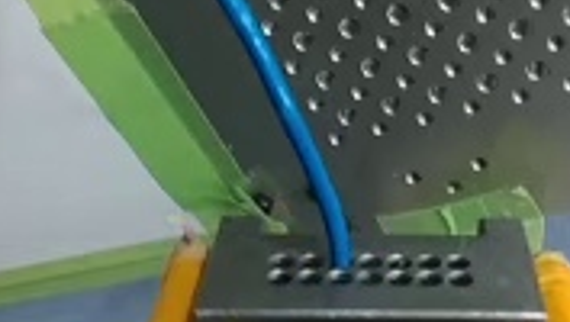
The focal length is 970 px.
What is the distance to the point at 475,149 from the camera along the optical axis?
0.39 metres

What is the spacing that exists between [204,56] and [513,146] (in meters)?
0.13

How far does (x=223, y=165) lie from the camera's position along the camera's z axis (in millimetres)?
431

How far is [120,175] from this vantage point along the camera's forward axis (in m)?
0.45

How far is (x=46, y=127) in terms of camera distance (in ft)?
1.44

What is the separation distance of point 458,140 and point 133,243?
0.19 metres

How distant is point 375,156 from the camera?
0.41 metres

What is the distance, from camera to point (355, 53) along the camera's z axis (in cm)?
37.0

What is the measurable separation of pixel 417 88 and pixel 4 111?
186 mm

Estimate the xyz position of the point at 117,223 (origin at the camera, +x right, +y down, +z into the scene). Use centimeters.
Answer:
(-8.2, 3.1, 48.4)

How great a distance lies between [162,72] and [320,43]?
7.0 cm

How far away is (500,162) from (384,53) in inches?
2.78

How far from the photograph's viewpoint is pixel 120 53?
397mm

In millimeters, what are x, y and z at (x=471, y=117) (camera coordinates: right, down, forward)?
(74, -17, 379)

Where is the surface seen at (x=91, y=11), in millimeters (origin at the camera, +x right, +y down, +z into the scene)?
(-75, -59, 385)

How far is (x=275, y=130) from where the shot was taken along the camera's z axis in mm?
409

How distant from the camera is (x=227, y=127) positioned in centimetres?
41.3
